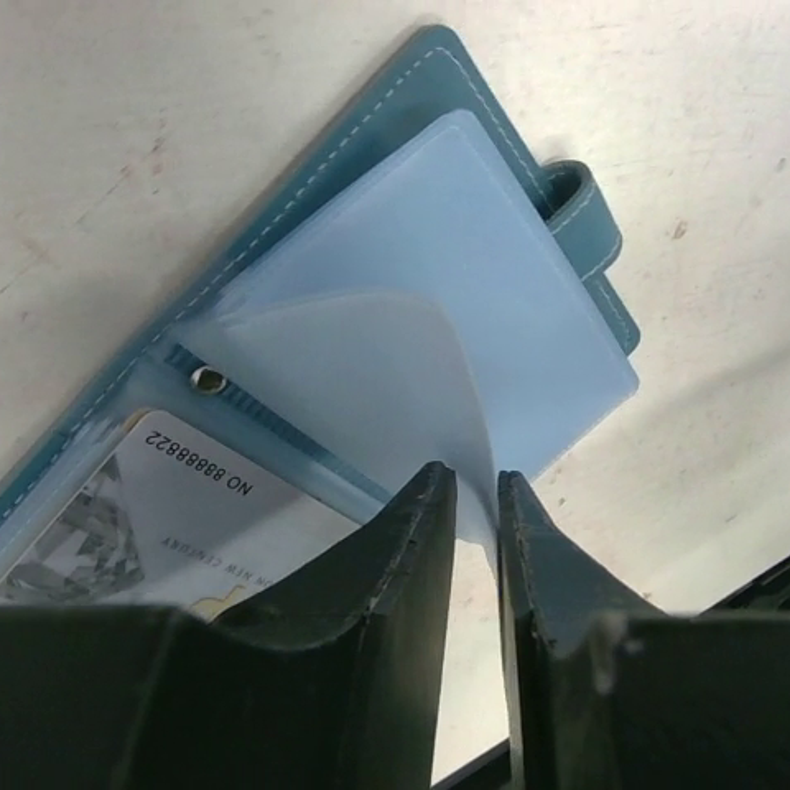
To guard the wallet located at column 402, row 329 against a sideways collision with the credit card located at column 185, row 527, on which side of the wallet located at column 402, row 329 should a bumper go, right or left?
Left

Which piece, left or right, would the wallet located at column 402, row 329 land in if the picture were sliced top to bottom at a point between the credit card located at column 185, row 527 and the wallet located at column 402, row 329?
Right

